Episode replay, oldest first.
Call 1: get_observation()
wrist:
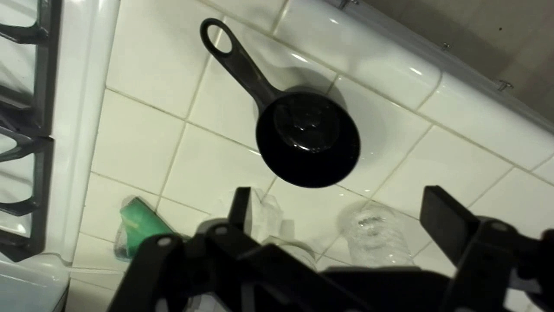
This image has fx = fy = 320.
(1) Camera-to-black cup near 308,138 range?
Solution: Around 321mm.
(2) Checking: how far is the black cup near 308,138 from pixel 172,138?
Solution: Around 144mm.
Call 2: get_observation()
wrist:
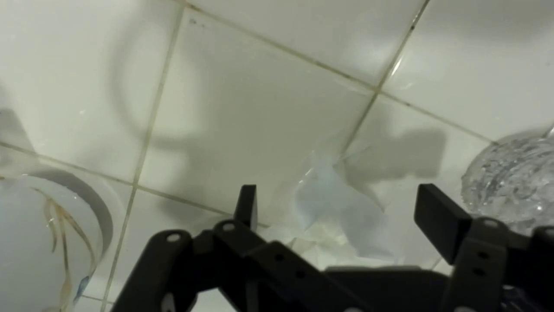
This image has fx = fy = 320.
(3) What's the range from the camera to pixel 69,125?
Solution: Around 181mm.
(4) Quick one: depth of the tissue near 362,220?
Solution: Around 219mm.
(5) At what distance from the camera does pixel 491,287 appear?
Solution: Around 78mm.
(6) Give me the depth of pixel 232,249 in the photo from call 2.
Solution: Around 104mm.
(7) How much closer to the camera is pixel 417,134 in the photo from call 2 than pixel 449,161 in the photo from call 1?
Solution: 149mm.
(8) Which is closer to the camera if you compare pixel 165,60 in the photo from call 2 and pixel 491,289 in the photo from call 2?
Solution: Pixel 491,289 in the photo from call 2.
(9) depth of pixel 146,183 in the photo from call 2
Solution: Around 200mm.
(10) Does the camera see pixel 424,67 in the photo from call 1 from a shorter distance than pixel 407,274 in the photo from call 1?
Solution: No.
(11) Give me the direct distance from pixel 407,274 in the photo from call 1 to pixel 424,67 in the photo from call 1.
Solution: Around 245mm.
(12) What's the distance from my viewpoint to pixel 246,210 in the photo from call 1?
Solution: Around 131mm.
